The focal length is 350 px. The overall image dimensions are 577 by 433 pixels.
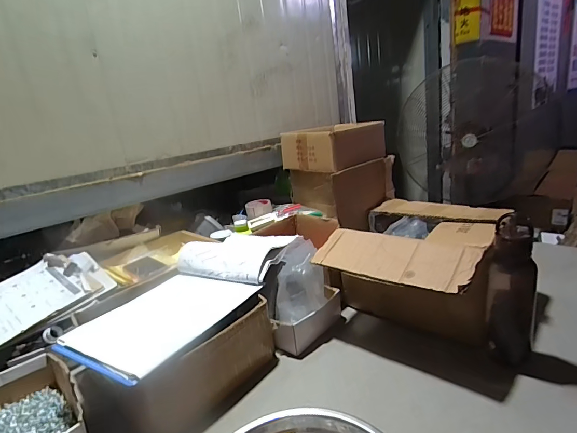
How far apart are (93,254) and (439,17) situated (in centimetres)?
206.6

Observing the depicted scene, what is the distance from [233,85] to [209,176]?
305mm

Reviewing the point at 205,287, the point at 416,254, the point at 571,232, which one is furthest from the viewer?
the point at 571,232

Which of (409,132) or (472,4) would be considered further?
(409,132)

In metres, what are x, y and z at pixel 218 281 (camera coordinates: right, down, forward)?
(-0.141, 0.131, 0.712)

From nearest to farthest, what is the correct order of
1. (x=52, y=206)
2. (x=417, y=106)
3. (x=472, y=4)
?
1. (x=52, y=206)
2. (x=472, y=4)
3. (x=417, y=106)

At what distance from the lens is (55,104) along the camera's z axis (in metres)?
0.821

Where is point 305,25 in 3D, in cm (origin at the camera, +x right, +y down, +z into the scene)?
(6.4, -70.0, 129.3)

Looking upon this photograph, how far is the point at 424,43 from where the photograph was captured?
201.7 cm

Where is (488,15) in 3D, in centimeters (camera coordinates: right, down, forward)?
(104.8, -105.1, 183.8)

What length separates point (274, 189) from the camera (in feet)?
5.350

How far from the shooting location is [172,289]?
2.330 ft

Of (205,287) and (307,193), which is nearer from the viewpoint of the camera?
(205,287)

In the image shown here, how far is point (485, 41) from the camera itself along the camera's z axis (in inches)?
71.57

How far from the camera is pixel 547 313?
0.699 metres

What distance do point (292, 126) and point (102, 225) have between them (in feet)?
2.394

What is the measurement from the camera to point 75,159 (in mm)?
856

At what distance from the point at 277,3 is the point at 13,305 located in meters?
1.134

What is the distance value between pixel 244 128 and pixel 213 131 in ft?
0.378

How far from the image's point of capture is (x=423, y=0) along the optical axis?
1.949m

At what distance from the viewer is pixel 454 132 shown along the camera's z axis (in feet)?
6.603

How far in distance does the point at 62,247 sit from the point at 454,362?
91.2cm

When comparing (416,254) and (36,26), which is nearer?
(416,254)
